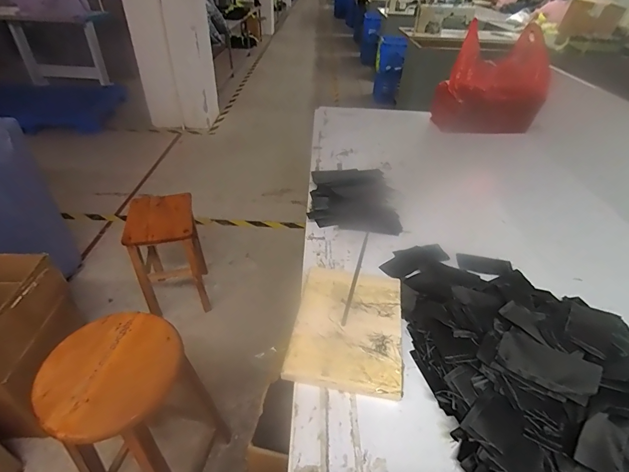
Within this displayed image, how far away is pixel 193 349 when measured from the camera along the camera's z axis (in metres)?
1.537

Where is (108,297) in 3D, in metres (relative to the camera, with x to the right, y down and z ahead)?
(-0.967, 0.287, 1.660)

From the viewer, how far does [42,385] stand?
0.709 m

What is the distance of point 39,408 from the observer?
68.4cm

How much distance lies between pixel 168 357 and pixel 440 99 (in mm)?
1415

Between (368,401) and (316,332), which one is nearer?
(368,401)

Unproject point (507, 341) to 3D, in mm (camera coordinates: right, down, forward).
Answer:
(283, 155, 518)

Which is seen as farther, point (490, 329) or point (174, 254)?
point (174, 254)

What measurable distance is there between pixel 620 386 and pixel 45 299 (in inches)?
57.45

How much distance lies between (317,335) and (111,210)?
229.9 centimetres

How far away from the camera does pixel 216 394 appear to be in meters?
1.420

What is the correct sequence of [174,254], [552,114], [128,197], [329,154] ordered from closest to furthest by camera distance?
[329,154] → [552,114] → [174,254] → [128,197]

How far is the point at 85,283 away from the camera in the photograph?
5.680 ft

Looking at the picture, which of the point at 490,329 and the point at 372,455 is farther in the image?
the point at 490,329

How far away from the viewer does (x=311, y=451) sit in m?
0.478

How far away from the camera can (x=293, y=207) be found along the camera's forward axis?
2248 millimetres

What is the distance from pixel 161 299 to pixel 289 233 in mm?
781

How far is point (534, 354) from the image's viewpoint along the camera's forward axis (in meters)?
0.497

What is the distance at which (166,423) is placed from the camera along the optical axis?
1201mm

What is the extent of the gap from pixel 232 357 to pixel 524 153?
4.947 ft

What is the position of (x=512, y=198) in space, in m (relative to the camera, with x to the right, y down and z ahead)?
(0.843, -0.158, 1.503)

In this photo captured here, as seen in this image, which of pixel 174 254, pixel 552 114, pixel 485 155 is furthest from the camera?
pixel 174 254

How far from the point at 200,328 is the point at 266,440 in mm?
621
